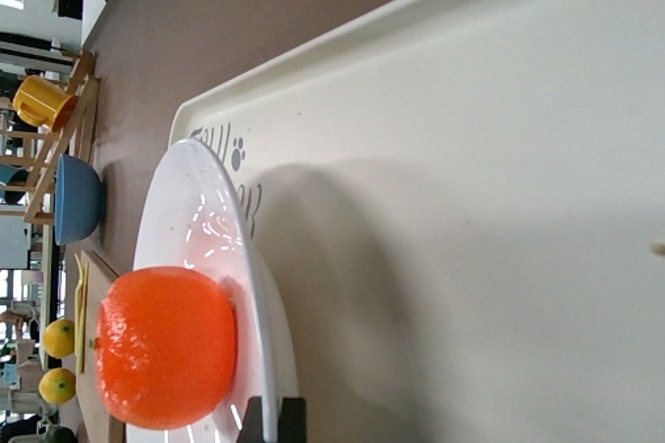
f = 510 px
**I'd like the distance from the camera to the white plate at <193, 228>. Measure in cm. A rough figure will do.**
about 25 centimetres

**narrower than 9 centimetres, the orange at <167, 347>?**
yes

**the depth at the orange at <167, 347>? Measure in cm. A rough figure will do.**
about 19 centimetres

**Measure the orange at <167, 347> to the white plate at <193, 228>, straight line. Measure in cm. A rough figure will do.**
about 7 centimetres

